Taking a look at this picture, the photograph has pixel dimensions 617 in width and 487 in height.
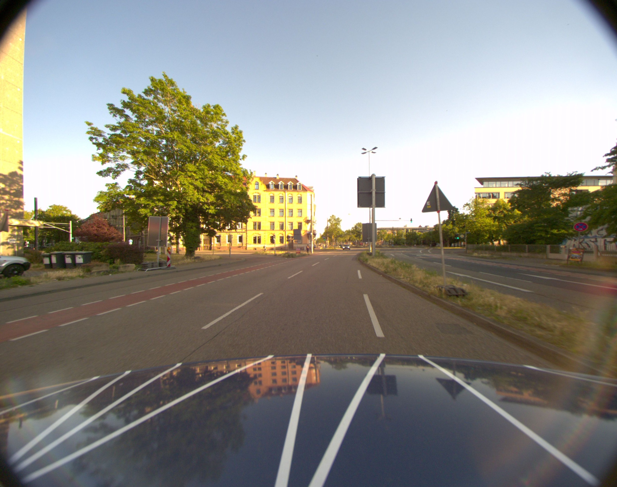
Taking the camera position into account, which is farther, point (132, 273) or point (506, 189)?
point (506, 189)

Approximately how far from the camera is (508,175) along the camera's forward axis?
65.5m

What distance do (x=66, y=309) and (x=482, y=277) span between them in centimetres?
1547

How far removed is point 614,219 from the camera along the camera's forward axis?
13.5 metres

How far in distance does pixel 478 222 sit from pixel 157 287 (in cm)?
4472

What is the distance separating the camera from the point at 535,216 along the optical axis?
74.2ft

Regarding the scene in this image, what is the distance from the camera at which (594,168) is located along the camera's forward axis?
49.8 ft

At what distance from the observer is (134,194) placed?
60.2 feet

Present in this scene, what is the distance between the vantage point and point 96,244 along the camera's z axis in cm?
1480

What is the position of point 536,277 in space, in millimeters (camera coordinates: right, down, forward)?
(10785, 1496, 10323)

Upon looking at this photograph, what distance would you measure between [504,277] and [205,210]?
22721 millimetres

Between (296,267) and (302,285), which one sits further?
(296,267)

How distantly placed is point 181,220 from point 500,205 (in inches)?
2026

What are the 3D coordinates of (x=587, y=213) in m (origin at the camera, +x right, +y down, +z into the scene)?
(19.50, -2.30, 15.22)

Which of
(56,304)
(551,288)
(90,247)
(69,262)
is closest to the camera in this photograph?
(56,304)

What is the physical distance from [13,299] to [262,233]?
47.7 m

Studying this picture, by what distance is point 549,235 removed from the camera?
21.3 metres

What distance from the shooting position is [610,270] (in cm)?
1220

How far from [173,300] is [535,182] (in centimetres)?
3315

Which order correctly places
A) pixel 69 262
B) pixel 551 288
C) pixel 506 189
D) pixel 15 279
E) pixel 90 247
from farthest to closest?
pixel 506 189 → pixel 90 247 → pixel 69 262 → pixel 15 279 → pixel 551 288

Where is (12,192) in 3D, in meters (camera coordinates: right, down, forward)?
(-31.01, -5.56, 22.60)

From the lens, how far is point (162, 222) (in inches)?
562

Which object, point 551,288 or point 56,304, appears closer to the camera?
point 56,304
